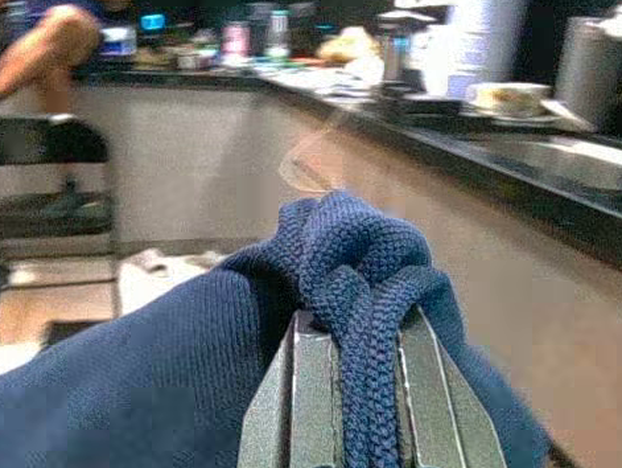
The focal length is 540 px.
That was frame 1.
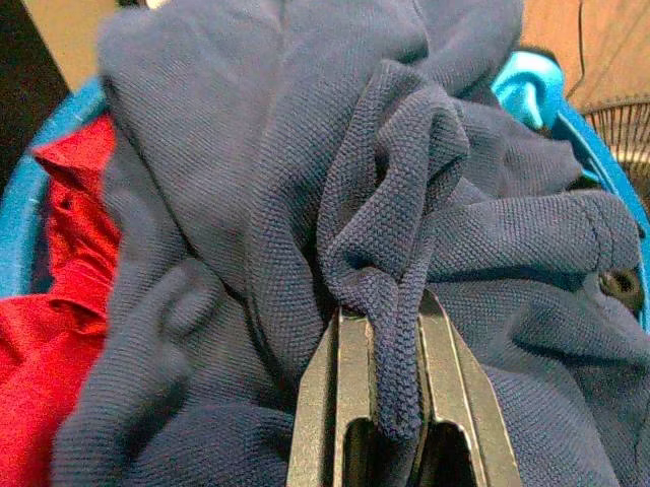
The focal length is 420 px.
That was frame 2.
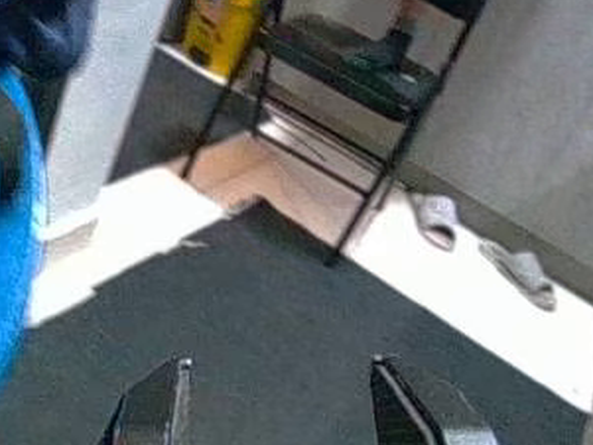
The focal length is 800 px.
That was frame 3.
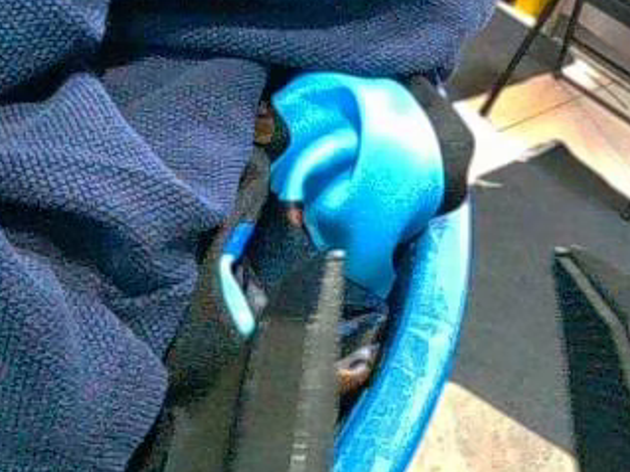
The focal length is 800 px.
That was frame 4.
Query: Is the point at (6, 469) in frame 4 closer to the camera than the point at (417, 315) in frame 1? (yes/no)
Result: no
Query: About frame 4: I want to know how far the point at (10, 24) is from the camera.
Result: ~12.8 centimetres
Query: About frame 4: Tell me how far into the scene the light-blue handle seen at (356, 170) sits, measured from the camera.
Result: ~16.8 centimetres
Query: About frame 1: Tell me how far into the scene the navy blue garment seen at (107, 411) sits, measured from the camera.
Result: ~10.0 centimetres
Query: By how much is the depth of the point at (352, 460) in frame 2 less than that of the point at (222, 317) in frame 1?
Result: 4.1 centimetres
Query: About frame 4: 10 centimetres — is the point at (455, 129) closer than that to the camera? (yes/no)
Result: no
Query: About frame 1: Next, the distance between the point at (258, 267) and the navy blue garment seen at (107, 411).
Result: ~3.9 centimetres
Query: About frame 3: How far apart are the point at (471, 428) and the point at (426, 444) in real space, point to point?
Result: ~0.6 centimetres
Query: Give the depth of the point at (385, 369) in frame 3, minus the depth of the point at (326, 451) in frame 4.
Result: 2.9 centimetres
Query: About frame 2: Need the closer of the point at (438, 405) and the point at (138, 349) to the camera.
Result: the point at (438, 405)
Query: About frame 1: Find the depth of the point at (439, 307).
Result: ~9.7 centimetres
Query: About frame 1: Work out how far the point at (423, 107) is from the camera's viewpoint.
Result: ~116.9 centimetres
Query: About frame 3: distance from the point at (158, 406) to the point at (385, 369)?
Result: ~3.2 centimetres
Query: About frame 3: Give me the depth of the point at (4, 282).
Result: ~16.7 centimetres
